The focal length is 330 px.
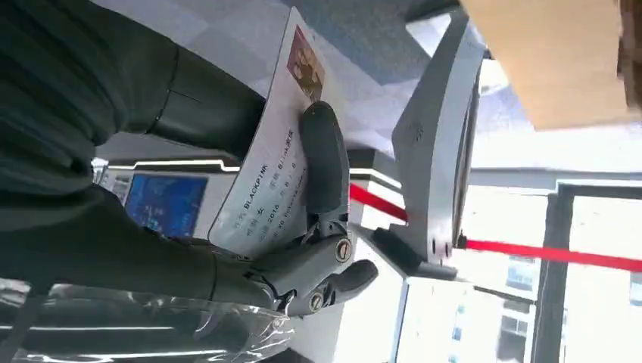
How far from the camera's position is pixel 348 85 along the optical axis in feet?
6.831

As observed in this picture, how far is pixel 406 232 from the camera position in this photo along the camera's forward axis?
3.804ft

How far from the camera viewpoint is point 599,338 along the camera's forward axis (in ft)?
8.270

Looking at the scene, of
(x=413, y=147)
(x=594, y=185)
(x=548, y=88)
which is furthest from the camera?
(x=594, y=185)

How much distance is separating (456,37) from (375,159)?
193.2cm

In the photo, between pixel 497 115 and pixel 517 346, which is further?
pixel 517 346

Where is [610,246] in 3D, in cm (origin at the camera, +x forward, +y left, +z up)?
(264.0, -235.3, -51.4)

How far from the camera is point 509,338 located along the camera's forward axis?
2876 millimetres

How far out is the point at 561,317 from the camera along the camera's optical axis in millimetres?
2648

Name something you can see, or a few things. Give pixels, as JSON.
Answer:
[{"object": "card", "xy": [269, 170]}]

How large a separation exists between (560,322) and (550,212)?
919 mm

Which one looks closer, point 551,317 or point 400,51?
point 400,51

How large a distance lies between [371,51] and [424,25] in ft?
1.132

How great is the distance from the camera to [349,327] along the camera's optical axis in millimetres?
2893

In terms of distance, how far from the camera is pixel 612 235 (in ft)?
8.697

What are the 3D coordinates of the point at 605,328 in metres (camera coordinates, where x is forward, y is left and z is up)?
(2.519, -2.201, -1.125)

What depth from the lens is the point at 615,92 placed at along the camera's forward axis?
1.235ft

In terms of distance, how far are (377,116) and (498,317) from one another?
7.133ft
